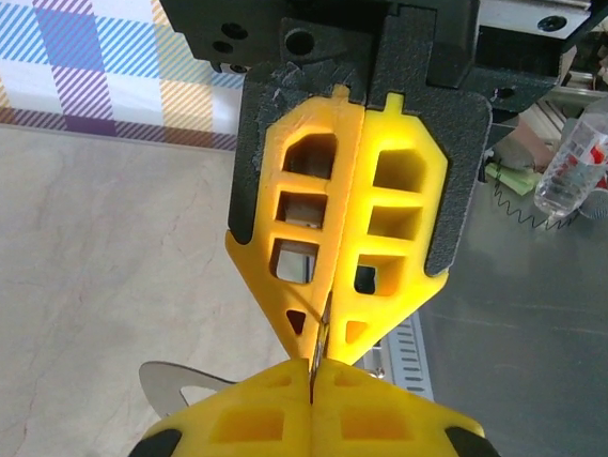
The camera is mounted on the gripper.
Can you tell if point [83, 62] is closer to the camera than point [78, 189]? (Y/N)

N

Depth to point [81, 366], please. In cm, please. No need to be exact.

41

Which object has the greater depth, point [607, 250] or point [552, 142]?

point [552, 142]

